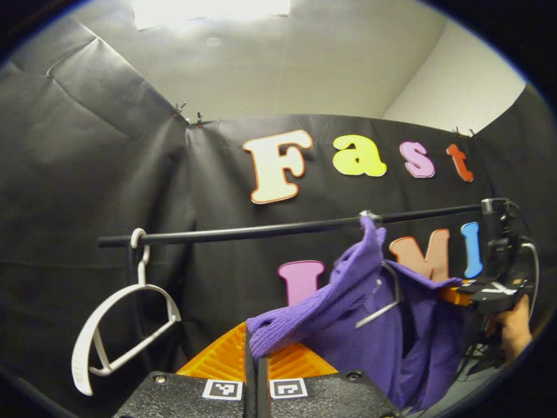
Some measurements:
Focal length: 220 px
Query: How much further from the lens than point (402,259) is point (213,60)? Reply in plain English.
Result: Seen from the camera, point (213,60) lies further off than point (402,259) by about 800 millimeters.
Query: what is distance of the black rail near (255,232) to the camera
Reply in plain English.
Result: The camera sees the black rail near (255,232) at a depth of 271 millimeters.
Query: how far apart the black rail near (255,232) and point (213,60)
Reply in plain English.
Result: Straight-line distance, the black rail near (255,232) to point (213,60): 1999 millimeters.
Query: Point (216,275) and point (230,64): which is further from the camera? Reply in plain English.
Result: Depth comparison of point (216,275) and point (230,64): the farther is point (230,64).
Query: Compared with point (269,64), is point (125,201) closer to the camera? Write 1 for yes and 0 for no.
Result: 1
Query: Depth estimate for point (386,90), please. Reply in plain English.
Result: In this image, the depth of point (386,90) is roughly 1702 millimeters.
Query: If you measured straight from point (216,275) to point (125,201) with a ruler, what would you get? Reply in plain English.
Result: Measured point to point, point (216,275) and point (125,201) are 357 millimeters apart.
